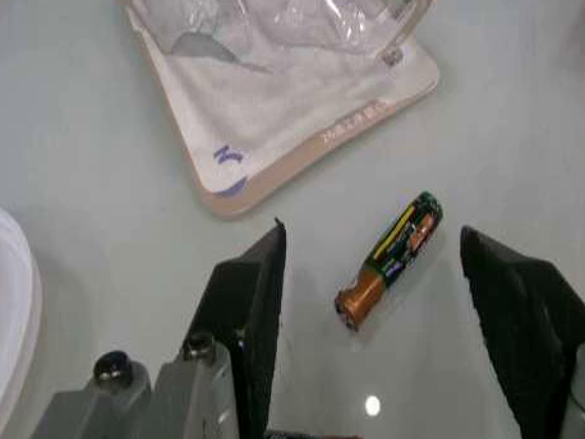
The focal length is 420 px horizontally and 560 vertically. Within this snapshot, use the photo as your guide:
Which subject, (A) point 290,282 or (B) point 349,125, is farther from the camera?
(B) point 349,125

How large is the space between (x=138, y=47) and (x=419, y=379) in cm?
18.1

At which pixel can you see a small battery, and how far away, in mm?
(387, 262), 125 mm

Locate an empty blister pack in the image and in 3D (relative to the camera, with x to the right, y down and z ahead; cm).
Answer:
(277, 65), at (-0.6, -5.1, 18.5)

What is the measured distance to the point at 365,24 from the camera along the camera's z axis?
0.176 m

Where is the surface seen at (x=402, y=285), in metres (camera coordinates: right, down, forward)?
(0.035, 0.015, 0.127)

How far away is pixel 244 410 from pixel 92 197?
0.381 ft

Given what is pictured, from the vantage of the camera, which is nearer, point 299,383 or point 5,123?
point 299,383

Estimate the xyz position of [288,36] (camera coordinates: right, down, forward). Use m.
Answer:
(-0.001, -0.063, 0.192)

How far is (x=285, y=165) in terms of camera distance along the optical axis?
0.158m

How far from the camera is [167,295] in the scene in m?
0.143

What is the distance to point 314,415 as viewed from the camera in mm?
113

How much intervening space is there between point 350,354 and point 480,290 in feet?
0.132

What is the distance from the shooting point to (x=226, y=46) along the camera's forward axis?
0.197 metres

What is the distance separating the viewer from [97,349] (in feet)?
0.456

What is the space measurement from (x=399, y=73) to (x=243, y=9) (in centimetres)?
8.3

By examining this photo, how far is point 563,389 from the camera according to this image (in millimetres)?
75

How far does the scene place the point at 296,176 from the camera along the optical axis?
15.7cm

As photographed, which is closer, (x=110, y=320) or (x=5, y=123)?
(x=110, y=320)
